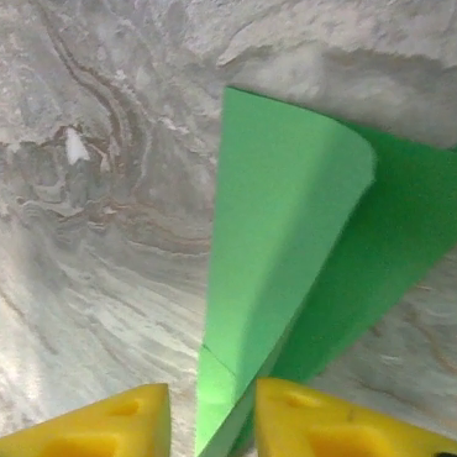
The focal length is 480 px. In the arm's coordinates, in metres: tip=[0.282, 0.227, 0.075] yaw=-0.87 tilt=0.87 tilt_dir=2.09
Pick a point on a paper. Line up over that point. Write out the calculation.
Paper: pixel (325, 234)
Where the gripper would land: (375, 307)
Gap right in the image ≈ -0.016 m
Gap up in the image ≈ 0.016 m
Image right, in the arm's axes = (cos(yaw), sin(yaw)) = (cos(-0.87), sin(-0.87)) = (0.645, -0.764)
Image up, in the arm's axes = (-sin(yaw), cos(yaw)) = (0.764, 0.645)
Move = gap right × image right + gap up × image up = -0.016 × (0.645, -0.764) + 0.016 × (0.764, 0.645) = (0.002, 0.023) m
Goal = tip + move = (0.282, 0.227) + (0.002, 0.023) = (0.284, 0.250) m
Length of the move = √(0.002² + 0.023²) = 0.023 m
Lined up before moving (within 0.02 m)? 0.023 ≥ 0.02, so no
